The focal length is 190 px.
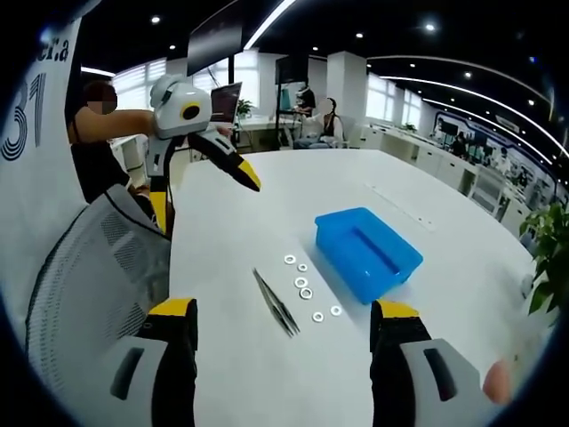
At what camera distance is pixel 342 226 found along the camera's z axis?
1.172ft

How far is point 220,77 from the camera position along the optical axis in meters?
3.074

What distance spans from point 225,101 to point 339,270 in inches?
37.81

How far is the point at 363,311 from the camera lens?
0.742 feet

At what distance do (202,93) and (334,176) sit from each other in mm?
530

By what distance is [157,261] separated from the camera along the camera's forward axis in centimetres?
29.1

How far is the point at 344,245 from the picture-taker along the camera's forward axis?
33.9cm

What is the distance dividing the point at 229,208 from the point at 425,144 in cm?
310.2

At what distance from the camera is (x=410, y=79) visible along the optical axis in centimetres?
335.4

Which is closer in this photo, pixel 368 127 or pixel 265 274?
pixel 265 274

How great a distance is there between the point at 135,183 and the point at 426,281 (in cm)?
347.9

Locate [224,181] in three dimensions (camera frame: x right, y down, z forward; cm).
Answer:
(-19.4, -11.4, 56.5)

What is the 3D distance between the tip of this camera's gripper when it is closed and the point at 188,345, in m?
0.077

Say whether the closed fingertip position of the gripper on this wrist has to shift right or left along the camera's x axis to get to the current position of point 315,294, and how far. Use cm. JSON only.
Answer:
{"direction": "right", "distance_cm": 3.8}

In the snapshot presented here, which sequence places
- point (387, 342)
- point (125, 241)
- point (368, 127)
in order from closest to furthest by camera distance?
point (387, 342) < point (125, 241) < point (368, 127)

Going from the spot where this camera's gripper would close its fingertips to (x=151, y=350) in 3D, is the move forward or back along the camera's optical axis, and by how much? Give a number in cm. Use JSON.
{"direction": "back", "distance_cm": 7.6}

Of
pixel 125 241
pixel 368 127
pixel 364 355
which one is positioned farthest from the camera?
pixel 368 127

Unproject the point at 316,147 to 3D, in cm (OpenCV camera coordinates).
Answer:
(35.9, -84.5, 211.8)

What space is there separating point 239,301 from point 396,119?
260.11 inches

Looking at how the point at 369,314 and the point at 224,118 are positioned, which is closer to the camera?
the point at 369,314

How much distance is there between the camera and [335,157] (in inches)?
33.12

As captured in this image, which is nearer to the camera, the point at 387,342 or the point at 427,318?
the point at 387,342

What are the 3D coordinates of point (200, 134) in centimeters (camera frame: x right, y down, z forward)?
(-12.1, -11.8, 23.0)

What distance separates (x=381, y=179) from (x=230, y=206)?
56.4 cm

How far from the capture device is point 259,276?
0.278 meters

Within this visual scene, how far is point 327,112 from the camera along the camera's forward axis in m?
2.003

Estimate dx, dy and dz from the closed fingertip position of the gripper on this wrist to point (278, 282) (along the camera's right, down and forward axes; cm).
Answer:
(-1.5, 3.4, 14.5)
